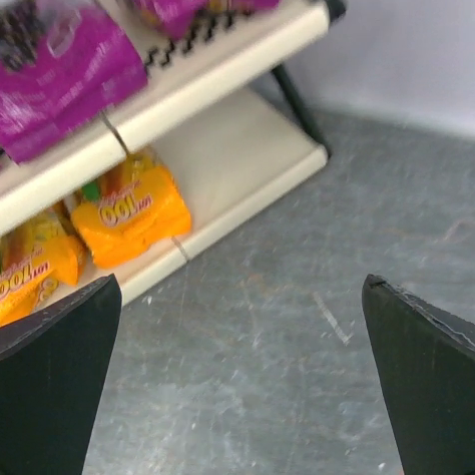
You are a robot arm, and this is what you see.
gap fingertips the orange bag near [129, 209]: 399 millimetres
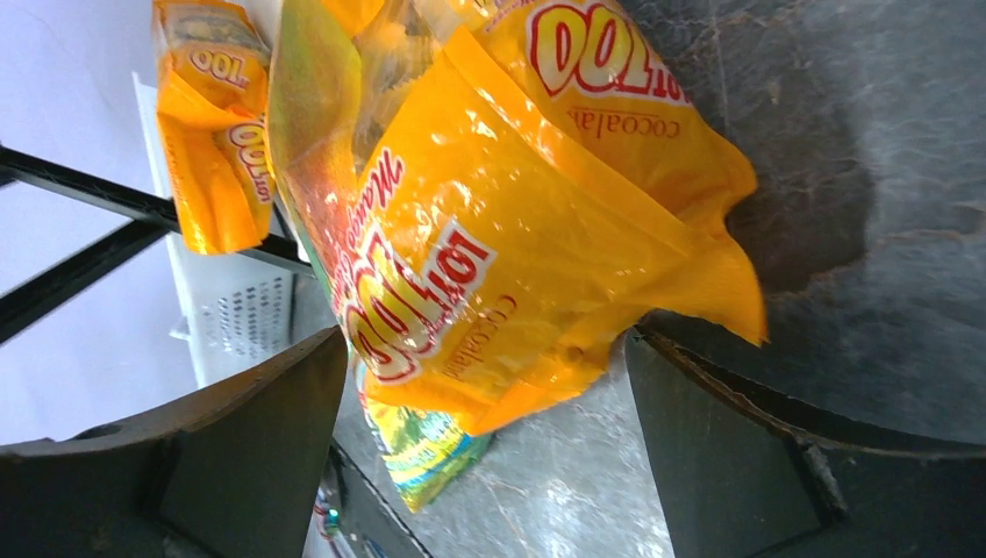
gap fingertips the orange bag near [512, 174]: 64 millimetres
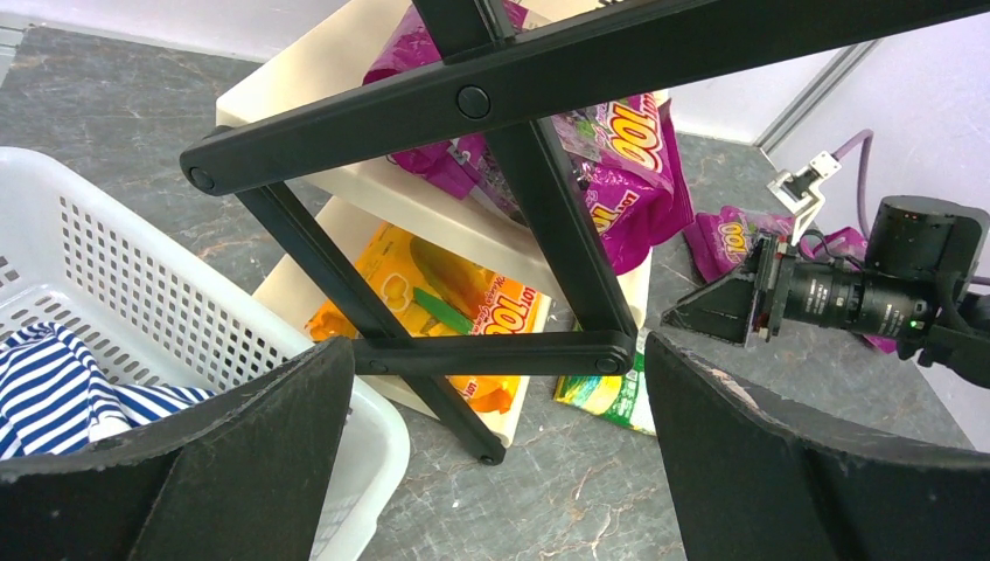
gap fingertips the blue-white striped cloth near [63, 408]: 308 millimetres
